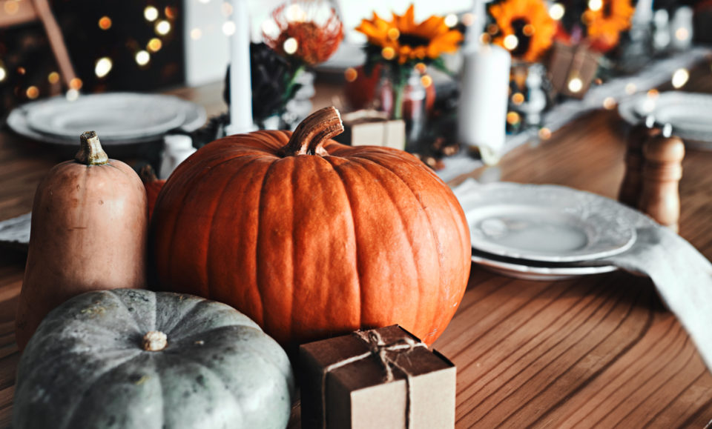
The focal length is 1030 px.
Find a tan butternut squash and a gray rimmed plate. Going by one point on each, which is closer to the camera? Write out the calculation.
Tan butternut squash: at (83, 233), depth ≈ 86.5 cm
Gray rimmed plate: at (544, 223), depth ≈ 118.0 cm
Compare the depths: 86.5 < 118.0
Closer to the camera: tan butternut squash
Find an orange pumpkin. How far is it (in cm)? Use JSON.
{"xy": [314, 234], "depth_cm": 87.5}
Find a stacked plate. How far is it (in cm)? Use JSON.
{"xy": [107, 118], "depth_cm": 142.7}
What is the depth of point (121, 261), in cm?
88.8
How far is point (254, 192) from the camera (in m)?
0.889
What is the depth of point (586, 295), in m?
1.075
